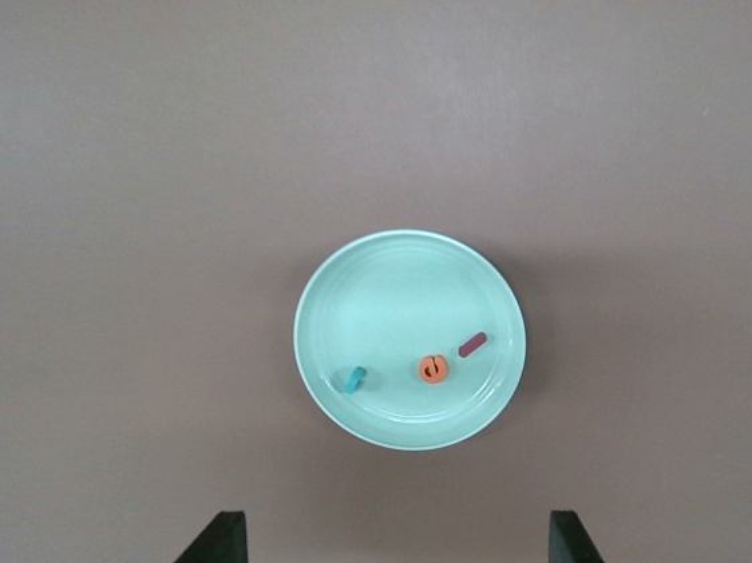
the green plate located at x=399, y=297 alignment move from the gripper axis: Left by 0.02 m and up by 0.06 m
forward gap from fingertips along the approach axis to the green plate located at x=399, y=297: 0.29 m
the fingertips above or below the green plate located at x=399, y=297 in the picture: Below
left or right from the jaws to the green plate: Left
